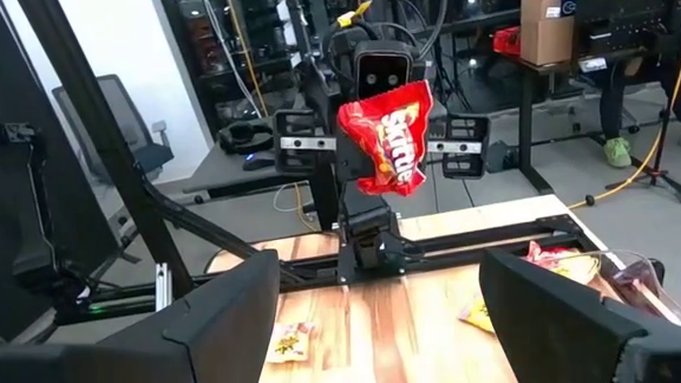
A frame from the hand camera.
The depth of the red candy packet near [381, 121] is 25.2 cm.
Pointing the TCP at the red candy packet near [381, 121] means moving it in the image up.
